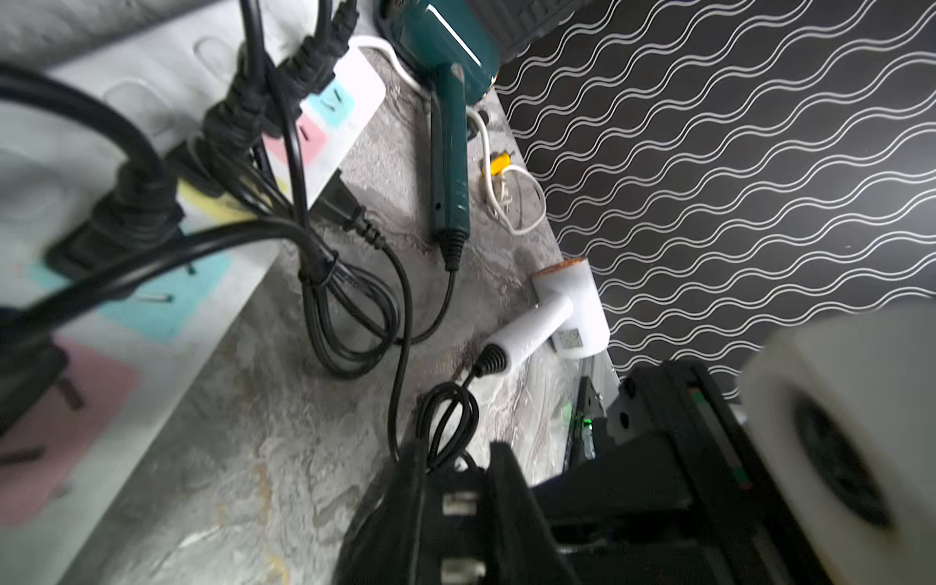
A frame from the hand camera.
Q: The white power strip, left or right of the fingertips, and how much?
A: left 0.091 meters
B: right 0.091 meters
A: A
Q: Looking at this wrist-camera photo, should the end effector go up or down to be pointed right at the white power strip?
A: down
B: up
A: B
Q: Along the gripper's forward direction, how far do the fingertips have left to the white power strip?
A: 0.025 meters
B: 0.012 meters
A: B
